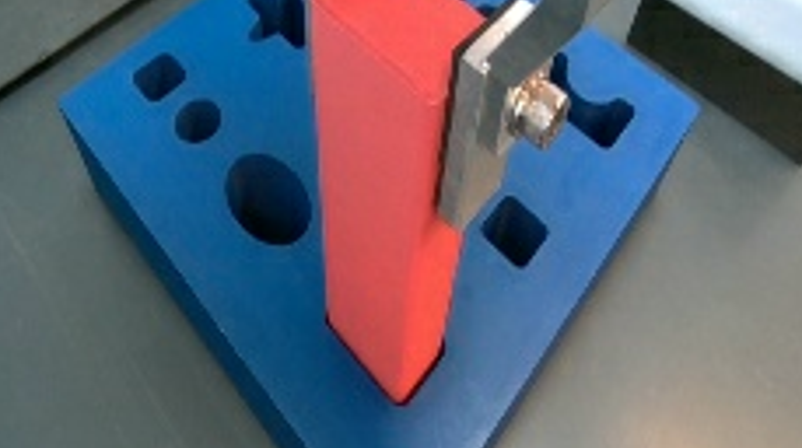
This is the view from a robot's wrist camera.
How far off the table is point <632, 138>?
49 millimeters
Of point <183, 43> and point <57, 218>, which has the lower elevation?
Point <57, 218>
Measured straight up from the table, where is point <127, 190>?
49 millimeters
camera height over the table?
238 millimeters
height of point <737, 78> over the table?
19 millimeters
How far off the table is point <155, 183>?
49 millimeters
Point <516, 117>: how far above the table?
156 millimeters
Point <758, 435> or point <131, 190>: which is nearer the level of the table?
Point <758, 435>
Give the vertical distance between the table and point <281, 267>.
49 millimeters
